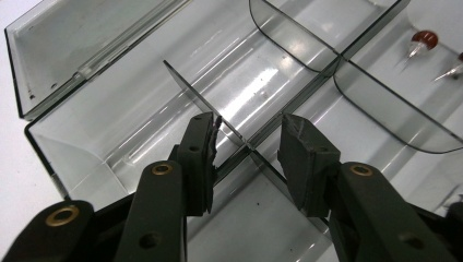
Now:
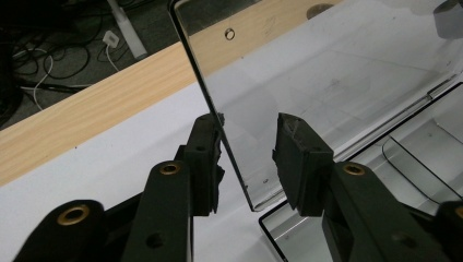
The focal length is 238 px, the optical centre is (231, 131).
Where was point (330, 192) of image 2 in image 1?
on the gripper
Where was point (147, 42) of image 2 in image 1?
out of view
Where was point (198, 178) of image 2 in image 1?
on the gripper
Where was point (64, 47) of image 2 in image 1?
out of view
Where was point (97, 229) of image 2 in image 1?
on the gripper
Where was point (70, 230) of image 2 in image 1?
on the gripper
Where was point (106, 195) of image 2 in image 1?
out of view
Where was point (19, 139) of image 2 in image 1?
out of view
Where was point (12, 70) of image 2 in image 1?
out of view
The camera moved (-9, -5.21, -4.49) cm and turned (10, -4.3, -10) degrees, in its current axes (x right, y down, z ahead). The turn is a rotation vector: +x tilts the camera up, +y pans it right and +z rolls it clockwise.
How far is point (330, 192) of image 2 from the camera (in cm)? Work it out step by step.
In image 1: it moves with the camera, so can't triangulate
Depth ~ 7.4 cm
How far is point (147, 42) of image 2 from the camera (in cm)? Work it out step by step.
In image 1: out of view, so can't triangulate
Depth ~ 128.7 cm
